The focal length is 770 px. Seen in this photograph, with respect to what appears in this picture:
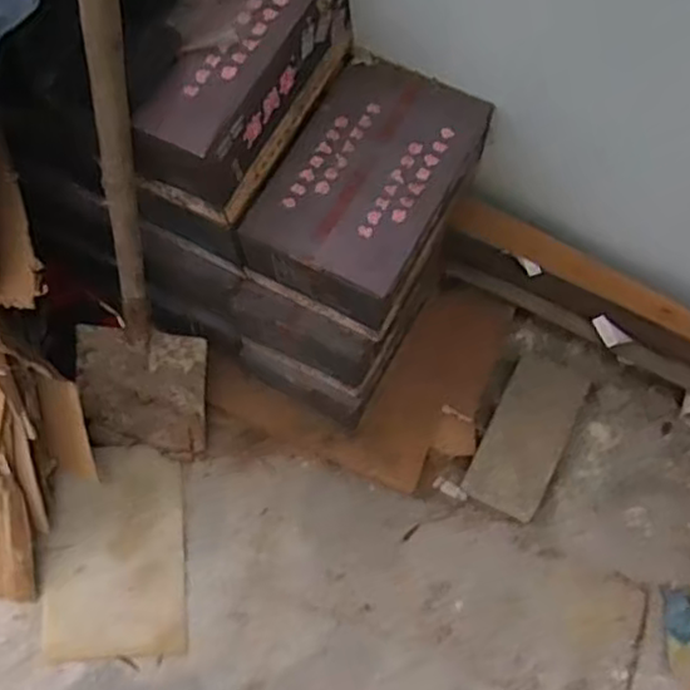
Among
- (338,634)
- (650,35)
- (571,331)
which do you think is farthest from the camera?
(571,331)

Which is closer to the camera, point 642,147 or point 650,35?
point 650,35

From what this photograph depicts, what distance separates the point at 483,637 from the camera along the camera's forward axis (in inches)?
44.44

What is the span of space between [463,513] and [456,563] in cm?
7.5

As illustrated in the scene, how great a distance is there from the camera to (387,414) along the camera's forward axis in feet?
3.905

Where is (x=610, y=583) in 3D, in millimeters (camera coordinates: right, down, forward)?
(401, 362, 1176)

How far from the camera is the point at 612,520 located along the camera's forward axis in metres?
1.205

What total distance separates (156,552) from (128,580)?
5.5 cm

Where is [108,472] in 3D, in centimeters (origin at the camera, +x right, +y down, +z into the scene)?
(-36.8, 19.8, 120.2)

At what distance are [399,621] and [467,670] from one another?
11.5cm

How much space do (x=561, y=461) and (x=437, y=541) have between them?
225 mm

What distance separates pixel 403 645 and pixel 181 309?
58.5 cm

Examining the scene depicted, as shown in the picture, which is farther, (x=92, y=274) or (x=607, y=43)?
(x=92, y=274)

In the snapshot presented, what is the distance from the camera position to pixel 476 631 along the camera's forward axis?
113.2cm

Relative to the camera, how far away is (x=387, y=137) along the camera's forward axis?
923 millimetres

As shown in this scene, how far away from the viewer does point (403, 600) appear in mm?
1147

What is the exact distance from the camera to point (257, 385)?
1171 mm

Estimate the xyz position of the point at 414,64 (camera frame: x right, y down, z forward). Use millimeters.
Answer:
(91, -367, 1006)

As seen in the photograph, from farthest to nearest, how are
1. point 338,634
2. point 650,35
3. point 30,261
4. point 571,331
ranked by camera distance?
point 571,331, point 338,634, point 30,261, point 650,35

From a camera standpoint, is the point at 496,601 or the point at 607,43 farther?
the point at 496,601

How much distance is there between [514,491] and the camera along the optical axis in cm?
115.6

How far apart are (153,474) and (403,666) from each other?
46.9 centimetres

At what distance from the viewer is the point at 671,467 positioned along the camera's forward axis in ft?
4.109
